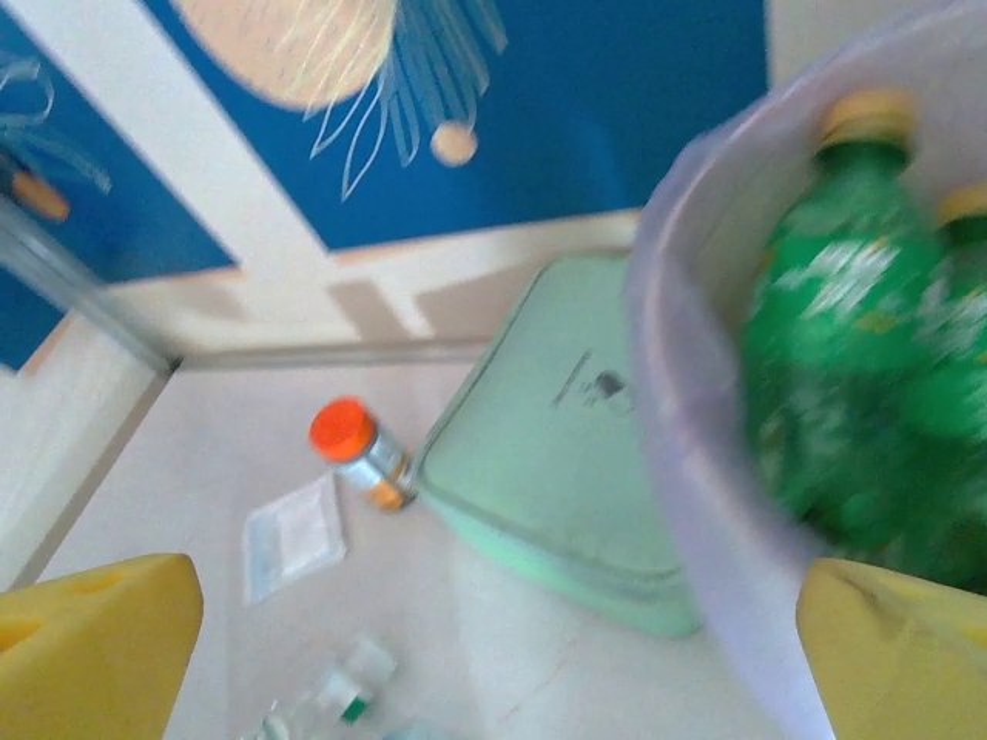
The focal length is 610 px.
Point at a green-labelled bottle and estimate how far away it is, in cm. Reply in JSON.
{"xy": [852, 285], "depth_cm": 19.2}
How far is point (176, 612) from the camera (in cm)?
8.9
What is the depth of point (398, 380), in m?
0.653
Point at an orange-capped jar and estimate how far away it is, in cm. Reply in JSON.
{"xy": [347, 435], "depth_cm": 47.5}
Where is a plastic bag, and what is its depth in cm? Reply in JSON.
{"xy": [711, 215], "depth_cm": 21.7}
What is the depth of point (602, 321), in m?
0.472
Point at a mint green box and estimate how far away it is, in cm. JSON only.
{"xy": [529, 463], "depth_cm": 41.7}
